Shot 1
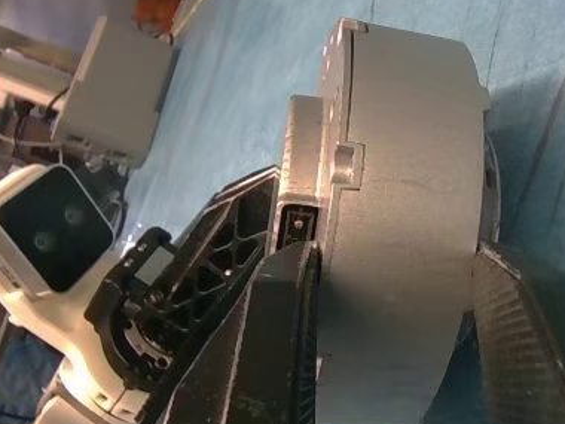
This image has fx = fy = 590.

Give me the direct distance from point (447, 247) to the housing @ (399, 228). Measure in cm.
0.9 cm.
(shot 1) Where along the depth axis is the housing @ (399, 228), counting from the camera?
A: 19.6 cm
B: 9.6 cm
B: 9.6 cm
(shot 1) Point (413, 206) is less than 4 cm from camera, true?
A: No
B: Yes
A: No
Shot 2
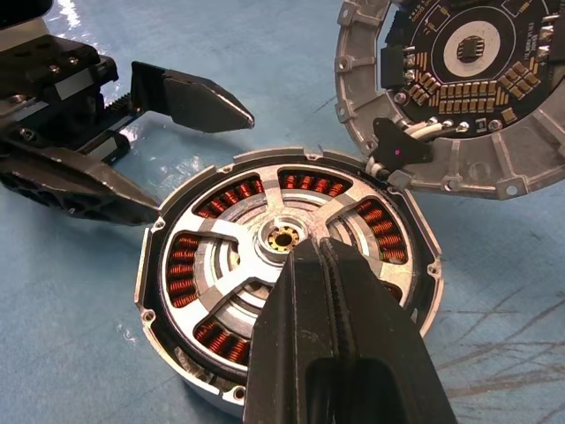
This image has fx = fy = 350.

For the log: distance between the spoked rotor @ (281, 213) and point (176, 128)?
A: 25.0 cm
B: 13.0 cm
B: 13.0 cm
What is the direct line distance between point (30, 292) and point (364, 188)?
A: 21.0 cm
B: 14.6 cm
B: 14.6 cm
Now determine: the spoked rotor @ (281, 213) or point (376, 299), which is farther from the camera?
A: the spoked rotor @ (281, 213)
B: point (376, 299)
A: the spoked rotor @ (281, 213)
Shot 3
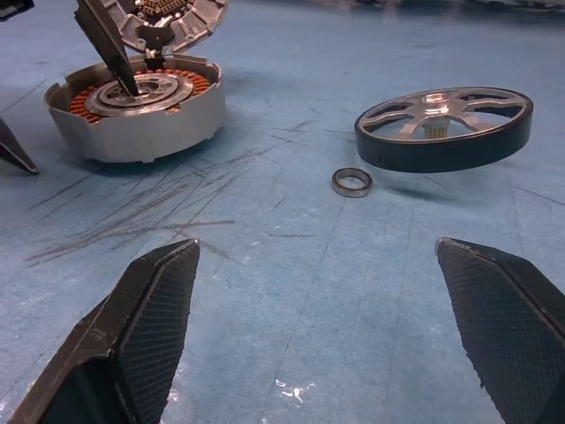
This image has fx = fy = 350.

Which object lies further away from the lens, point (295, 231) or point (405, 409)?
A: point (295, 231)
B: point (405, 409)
A: point (295, 231)
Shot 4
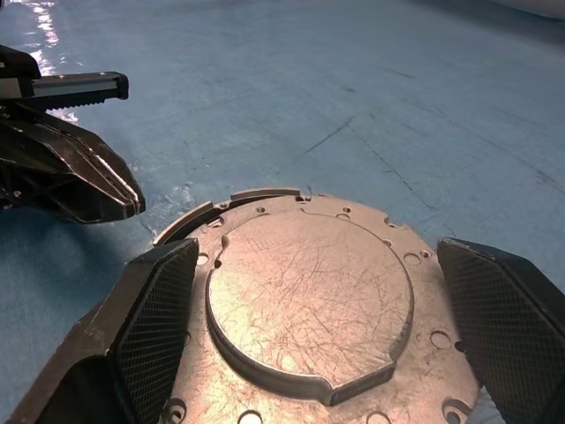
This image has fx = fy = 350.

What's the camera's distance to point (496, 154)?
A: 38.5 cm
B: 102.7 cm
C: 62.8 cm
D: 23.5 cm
D: 23.5 cm
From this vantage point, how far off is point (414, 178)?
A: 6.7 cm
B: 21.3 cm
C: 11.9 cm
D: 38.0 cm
B: 21.3 cm
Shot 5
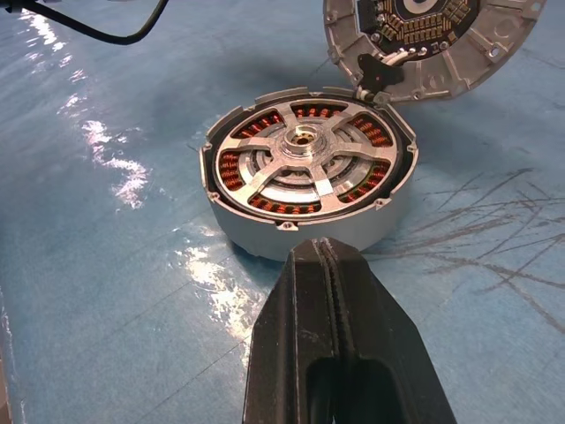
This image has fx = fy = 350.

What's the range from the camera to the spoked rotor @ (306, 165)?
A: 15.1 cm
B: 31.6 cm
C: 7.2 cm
A: 15.1 cm
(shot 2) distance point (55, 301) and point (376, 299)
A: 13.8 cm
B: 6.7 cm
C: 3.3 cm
A: 13.8 cm
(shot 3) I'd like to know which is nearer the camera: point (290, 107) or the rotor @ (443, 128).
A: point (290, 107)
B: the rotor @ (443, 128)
B: the rotor @ (443, 128)
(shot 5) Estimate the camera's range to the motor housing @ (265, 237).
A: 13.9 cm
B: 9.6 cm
A: 13.9 cm
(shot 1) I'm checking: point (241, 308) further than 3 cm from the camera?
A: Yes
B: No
A: Yes
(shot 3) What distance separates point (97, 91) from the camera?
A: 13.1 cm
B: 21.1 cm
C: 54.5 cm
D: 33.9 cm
B: 21.1 cm
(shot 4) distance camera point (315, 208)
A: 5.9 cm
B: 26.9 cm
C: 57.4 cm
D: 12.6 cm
D: 12.6 cm
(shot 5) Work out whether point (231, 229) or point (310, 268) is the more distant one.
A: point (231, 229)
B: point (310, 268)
A: point (231, 229)
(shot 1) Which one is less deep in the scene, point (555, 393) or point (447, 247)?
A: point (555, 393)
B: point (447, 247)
A: point (555, 393)
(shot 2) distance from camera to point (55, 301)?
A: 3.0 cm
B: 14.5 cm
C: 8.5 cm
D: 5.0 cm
B: 14.5 cm
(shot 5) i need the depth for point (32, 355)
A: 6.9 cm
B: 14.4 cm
B: 14.4 cm
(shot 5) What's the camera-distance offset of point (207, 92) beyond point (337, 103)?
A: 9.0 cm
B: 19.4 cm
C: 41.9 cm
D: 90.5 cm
A: 9.0 cm
